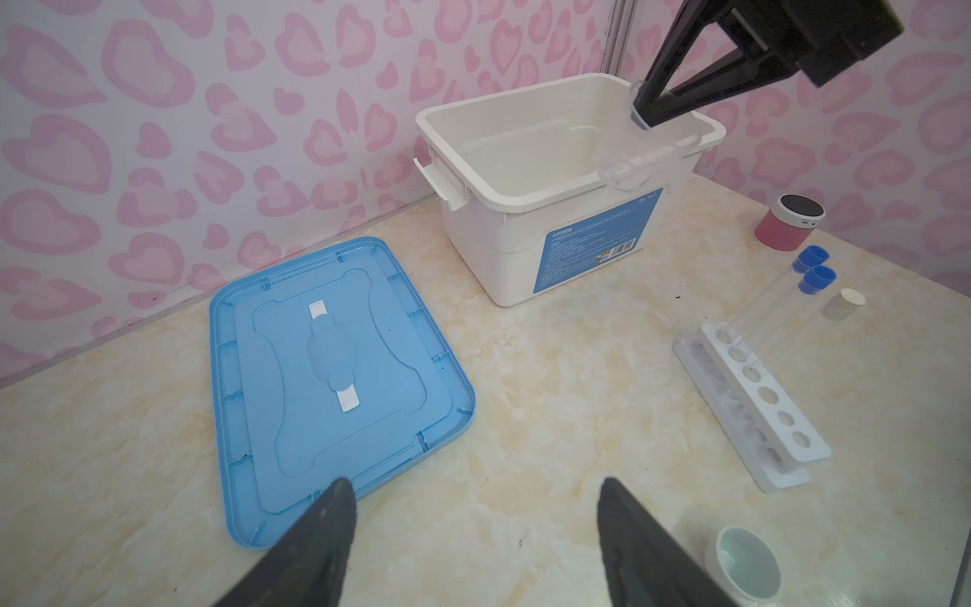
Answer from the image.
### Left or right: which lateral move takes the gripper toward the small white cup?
right

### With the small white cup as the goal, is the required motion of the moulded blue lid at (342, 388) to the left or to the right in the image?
right

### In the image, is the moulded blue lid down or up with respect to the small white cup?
up

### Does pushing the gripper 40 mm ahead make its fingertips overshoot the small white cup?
no

